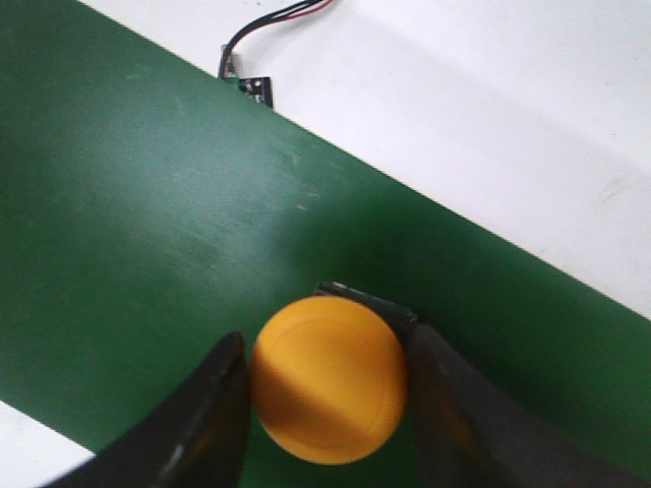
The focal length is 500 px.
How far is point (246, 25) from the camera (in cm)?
23.9
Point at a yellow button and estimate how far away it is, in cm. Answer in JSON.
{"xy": [329, 373], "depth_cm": 10.5}
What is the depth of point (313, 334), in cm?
10.7
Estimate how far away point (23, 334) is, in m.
0.195
